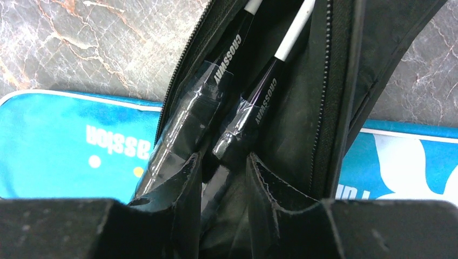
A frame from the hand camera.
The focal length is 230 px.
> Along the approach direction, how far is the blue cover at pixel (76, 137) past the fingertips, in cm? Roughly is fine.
3 centimeters.
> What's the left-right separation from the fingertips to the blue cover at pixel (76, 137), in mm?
119 millimeters left.
